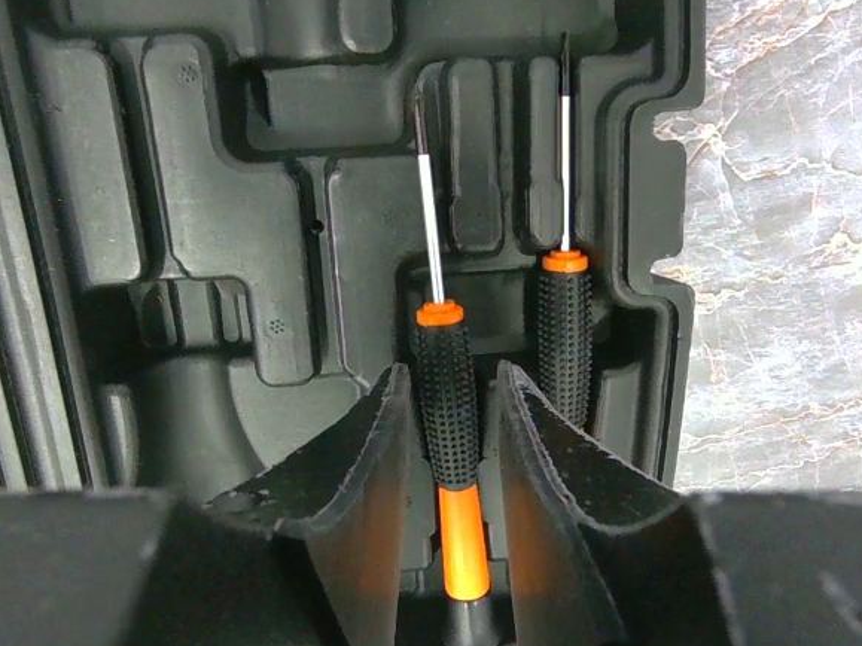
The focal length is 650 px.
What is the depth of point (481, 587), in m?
0.16
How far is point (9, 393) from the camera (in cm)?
13.8
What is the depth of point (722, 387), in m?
0.20
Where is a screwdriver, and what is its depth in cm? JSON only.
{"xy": [442, 350], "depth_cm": 14.8}
